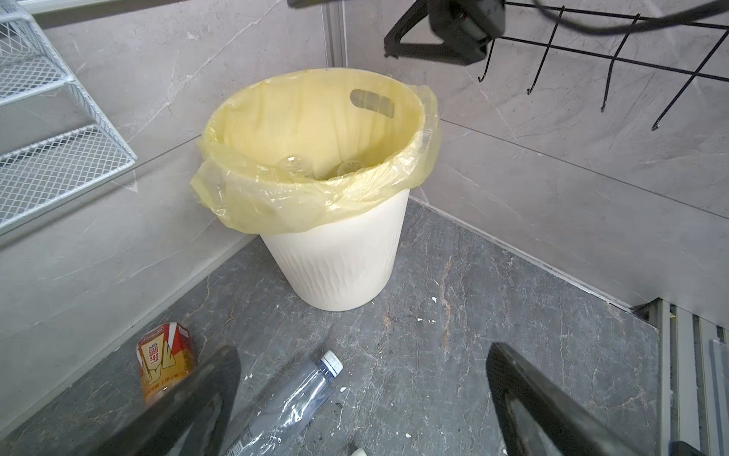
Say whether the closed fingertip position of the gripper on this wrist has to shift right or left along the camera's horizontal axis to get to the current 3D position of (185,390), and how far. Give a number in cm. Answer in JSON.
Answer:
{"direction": "left", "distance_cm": 5.0}

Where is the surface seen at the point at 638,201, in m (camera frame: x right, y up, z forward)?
(0.429, 0.019, 0.398)

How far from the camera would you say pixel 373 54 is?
53.9 centimetres

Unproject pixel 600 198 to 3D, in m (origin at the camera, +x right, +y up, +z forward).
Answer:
(0.398, 0.027, 0.429)

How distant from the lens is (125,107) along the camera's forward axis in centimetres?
34.3

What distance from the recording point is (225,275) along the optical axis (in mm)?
512

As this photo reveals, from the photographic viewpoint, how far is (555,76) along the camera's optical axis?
0.38 meters

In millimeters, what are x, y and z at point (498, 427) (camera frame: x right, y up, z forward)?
(184, -273, 350)

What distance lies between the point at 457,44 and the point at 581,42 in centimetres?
28.5

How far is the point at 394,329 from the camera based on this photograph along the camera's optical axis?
43.8 cm

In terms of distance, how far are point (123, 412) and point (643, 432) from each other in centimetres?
72.6

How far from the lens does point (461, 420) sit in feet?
1.17

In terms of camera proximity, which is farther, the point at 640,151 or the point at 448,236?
the point at 448,236

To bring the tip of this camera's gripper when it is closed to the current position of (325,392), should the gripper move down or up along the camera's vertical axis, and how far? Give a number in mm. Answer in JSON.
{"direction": "down", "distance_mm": 178}

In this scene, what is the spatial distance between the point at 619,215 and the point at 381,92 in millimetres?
439

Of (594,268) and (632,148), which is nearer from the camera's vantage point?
(632,148)

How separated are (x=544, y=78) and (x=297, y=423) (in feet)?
1.87

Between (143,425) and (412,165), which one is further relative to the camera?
(412,165)

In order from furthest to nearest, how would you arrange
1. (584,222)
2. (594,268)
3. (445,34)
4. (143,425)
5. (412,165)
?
(594,268), (584,222), (412,165), (445,34), (143,425)

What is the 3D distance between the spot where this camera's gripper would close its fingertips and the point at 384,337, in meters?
0.37

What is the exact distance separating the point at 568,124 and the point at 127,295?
0.78m

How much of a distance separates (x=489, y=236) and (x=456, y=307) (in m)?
0.23

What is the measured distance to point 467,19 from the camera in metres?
0.16

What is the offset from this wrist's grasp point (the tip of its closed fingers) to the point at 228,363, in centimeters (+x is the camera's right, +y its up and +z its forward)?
(-4.6, 0.3, -0.7)

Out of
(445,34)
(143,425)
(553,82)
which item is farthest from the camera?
(553,82)

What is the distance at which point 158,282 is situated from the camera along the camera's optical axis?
18.65 inches

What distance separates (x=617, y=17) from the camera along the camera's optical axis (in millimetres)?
304
